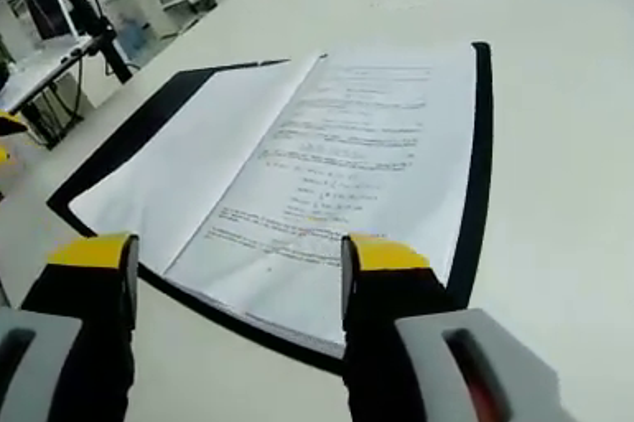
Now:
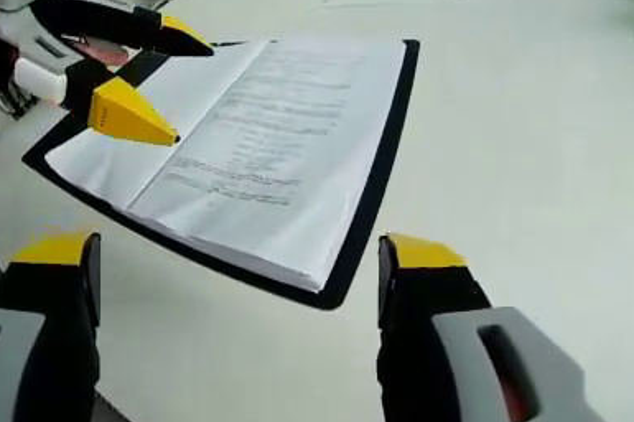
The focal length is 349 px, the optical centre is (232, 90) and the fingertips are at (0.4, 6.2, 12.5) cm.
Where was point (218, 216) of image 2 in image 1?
[280, 286]
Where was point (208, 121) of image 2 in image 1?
[256, 159]
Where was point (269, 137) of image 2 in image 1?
[334, 177]
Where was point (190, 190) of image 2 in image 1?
[242, 251]
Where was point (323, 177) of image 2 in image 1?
[410, 226]
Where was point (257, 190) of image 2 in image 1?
[327, 249]
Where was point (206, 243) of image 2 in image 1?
[268, 323]
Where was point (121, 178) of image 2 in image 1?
[155, 235]
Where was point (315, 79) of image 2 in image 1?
[380, 99]
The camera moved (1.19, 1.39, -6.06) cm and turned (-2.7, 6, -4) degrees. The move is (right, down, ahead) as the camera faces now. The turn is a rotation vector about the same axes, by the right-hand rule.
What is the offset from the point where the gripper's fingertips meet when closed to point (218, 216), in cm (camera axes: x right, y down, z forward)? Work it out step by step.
In image 1: (280, 286)
Lens distortion: too large to triangulate
Estimated depth ≈ 25.1 cm
Right of the camera ≈ -1.1 cm
Down from the camera ≈ 9.5 cm
From the fingertips = (right, down, depth) - fingertips = (-1.1, 9.5, 25.1) - (0.4, 6.2, 12.5) = (-1.5, 3.3, 12.6) cm
If I closed now, would that point be between the fingertips? no
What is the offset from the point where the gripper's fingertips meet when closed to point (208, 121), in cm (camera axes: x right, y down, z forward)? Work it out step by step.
In image 1: (256, 159)
Lens distortion: too large to triangulate
Estimated depth ≈ 36.6 cm
Right of the camera = (x - centre x) · depth / focal length = (208 - 232) · 36.6 / 349 = -2.5 cm
Down from the camera = (y - centre y) · depth / focal length = (121 - 90) · 36.6 / 349 = 3.3 cm
From the fingertips = (right, down, depth) - fingertips = (-2.5, 3.3, 36.6) - (0.4, 6.2, 12.5) = (-2.9, -2.9, 24.1) cm
If I closed now, would that point be between the fingertips? no
